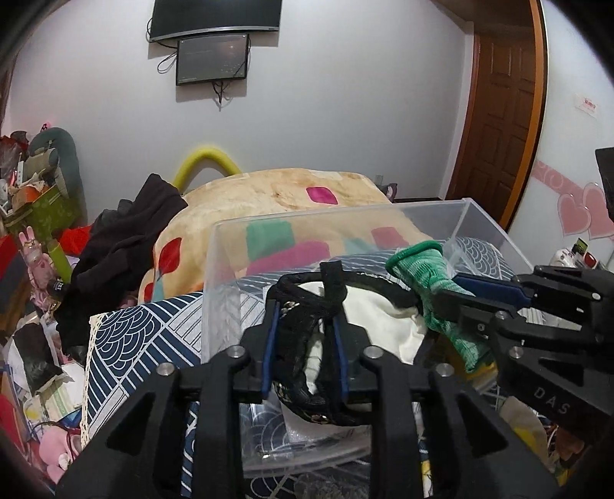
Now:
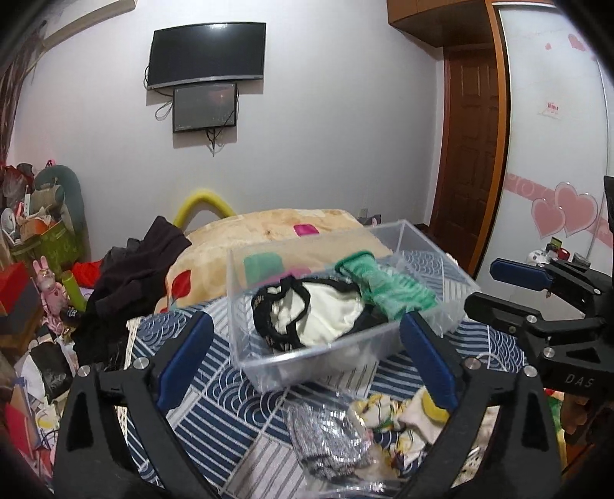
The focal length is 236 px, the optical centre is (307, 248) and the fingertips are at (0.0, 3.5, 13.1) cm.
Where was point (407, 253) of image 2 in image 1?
[458, 240]
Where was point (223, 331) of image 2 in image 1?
[198, 343]
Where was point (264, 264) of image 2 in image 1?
[271, 233]
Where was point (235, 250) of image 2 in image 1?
[234, 215]
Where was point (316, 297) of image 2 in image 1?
[357, 306]
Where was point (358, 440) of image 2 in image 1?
out of view
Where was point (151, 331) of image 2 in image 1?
[112, 339]
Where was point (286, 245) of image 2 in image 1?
[298, 212]
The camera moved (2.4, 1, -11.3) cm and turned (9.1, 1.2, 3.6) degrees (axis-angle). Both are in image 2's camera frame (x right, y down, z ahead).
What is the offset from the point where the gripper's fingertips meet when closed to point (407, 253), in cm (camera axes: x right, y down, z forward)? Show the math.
Match in image 1: (458, 240)
Lens distortion: too large to triangulate
Depth ≈ 33.1 cm
Right of the camera ≈ 14.9 cm
Down from the camera ≈ 0.8 cm
From the fingertips = (right, down, depth) - fingertips = (14.9, 0.8, 33.1) - (0.0, 3.5, 13.1) = (14.9, -2.7, 20.0) cm
Between the fingers? no
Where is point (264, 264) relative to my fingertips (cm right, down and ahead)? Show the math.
Match in image 1: (271, 233)
Lens distortion: small
Corrected for the turn = (271, 233) rotated by (-9.1, -1.2, -3.6) degrees = (266, 273)
Shift in y = 273 - 264 = 9 px, too small to triangulate
Depth ≈ 29.7 cm
Right of the camera = (x - centre x) × depth / focal length = (264 - 307) × 29.7 / 236 = -5.4 cm
Down from the camera = (y - centre y) × depth / focal length = (264 - 248) × 29.7 / 236 = 2.0 cm
From the fingertips = (right, down, depth) - fingertips = (-5.4, 2.0, 29.7) - (0.0, 3.5, 13.1) = (-5.4, -1.5, 16.6) cm
Between the fingers? no
